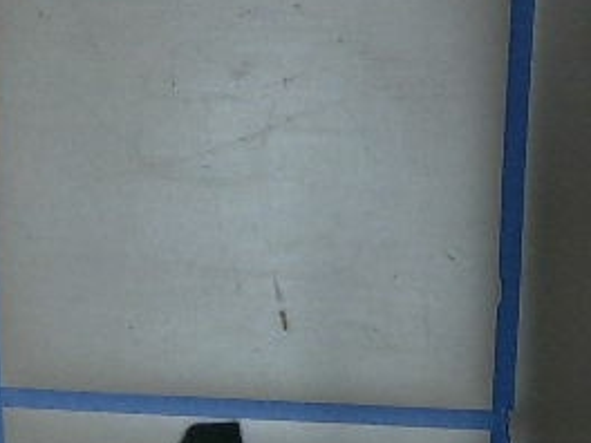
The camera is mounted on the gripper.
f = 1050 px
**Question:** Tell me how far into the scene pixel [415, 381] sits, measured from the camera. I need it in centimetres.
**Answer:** 49.1 centimetres

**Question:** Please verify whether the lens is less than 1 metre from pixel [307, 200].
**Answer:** yes

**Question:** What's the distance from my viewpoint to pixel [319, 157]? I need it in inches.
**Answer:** 18.4 inches

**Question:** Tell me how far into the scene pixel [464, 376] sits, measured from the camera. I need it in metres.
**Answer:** 0.486 metres

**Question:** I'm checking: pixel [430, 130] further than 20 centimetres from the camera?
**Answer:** yes

